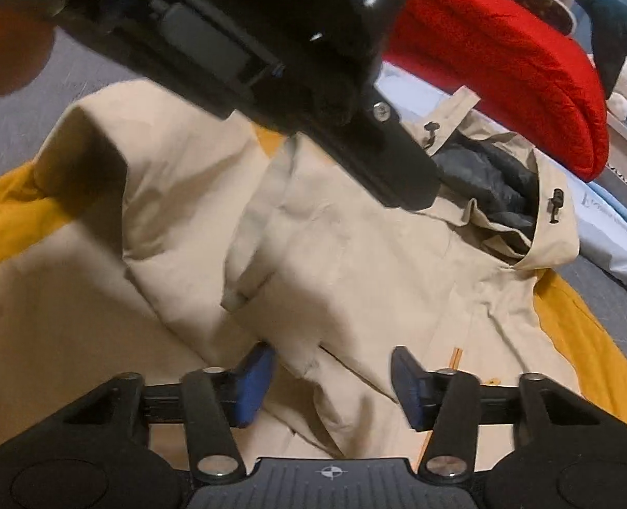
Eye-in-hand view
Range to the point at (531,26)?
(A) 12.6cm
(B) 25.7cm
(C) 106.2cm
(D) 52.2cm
D
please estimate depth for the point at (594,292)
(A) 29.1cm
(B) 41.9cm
B
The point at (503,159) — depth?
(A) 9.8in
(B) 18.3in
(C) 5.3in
B
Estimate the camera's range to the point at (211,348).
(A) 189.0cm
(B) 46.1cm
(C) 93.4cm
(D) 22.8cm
D
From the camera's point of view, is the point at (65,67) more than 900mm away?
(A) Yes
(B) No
B
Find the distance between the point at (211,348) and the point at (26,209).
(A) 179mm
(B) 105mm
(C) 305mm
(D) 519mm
A
